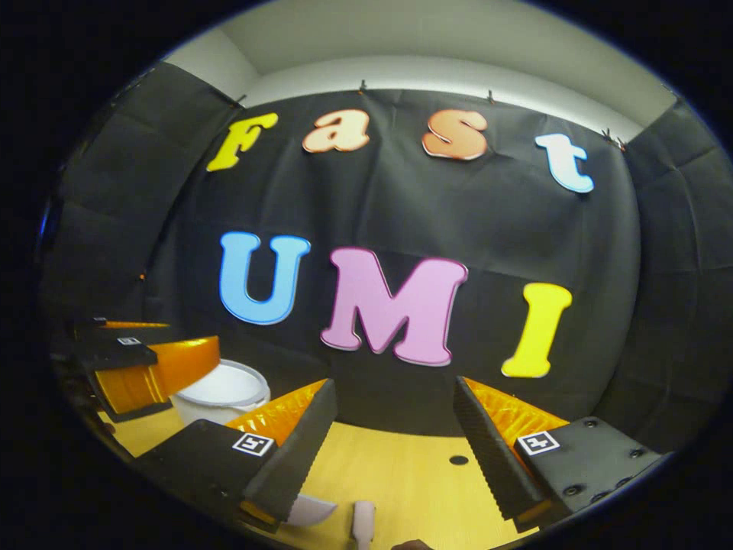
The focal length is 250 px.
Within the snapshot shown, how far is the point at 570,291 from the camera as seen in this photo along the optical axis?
1.172 feet

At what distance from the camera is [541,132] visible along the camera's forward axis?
0.39m

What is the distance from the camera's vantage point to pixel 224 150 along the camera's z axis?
53.3 cm

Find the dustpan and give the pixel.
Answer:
(308,510)

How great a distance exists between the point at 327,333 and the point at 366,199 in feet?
0.95

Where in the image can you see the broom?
(363, 519)

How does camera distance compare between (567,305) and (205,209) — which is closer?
(567,305)

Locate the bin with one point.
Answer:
(224, 393)

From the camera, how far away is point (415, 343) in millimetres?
408

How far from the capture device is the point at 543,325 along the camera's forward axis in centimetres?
36.5

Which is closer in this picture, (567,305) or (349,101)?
(567,305)

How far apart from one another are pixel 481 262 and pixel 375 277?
19.2cm

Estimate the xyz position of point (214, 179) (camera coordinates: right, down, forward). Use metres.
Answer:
(-0.426, -0.296, 0.525)

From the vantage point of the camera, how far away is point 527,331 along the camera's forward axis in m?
0.37

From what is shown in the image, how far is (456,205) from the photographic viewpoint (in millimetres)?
415

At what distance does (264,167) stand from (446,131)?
429mm

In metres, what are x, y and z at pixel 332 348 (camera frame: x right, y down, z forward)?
(-0.066, 0.156, 0.436)

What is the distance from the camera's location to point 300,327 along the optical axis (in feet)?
1.47

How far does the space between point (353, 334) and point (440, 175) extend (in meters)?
0.38
